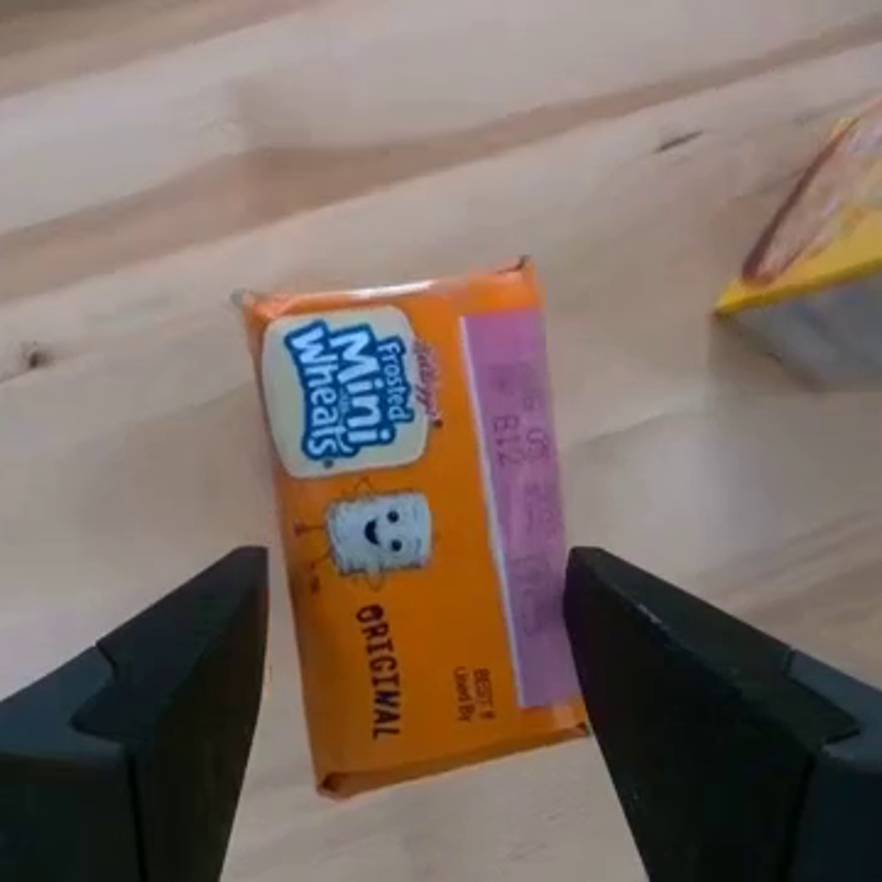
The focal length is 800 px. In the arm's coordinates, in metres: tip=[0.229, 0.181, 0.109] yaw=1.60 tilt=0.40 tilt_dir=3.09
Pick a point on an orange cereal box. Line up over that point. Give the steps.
Orange cereal box: pixel (403, 368)
Where the gripper would land: (429, 586)
Gap right in the picture: about -0.004 m
Gap up in the picture: about 0.029 m
Picture right, in the arm's axes = (cos(yaw), sin(yaw)) = (cos(1.60), sin(1.60)) = (-0.029, 1.000)
Picture up, in the arm's axes = (-sin(yaw), cos(yaw)) = (-1.000, -0.029)
Move = gap right * picture right + gap up * picture up = -0.004 * (-0.029, 1.000) + 0.029 * (-1.000, -0.029) = (-0.029, -0.005) m
New position = tip + move = (0.229, 0.181) + (-0.029, -0.005) = (0.200, 0.176) m
Length of the move = sqrt((-0.029)^2 + (-0.005)^2) = 0.029 m
Lined up to begin with (within 0.02 m)? 0.029 >= 0.02, so no
